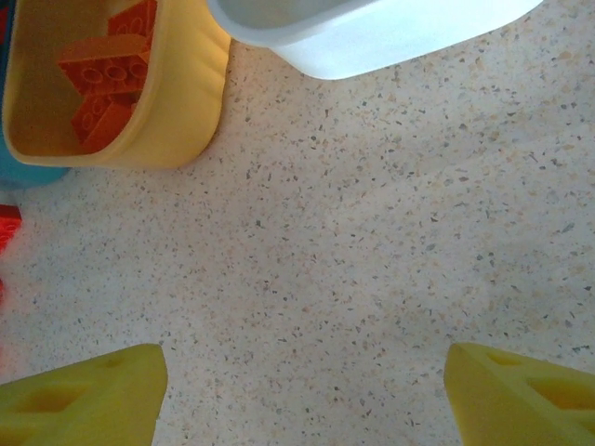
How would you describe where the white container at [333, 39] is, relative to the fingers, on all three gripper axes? right by 0.012 m, up by 0.075 m, forward by 0.096 m
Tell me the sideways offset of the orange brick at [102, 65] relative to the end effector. left by 0.134 m
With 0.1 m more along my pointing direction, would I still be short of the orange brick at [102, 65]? yes
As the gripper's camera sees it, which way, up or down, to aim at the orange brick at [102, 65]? up
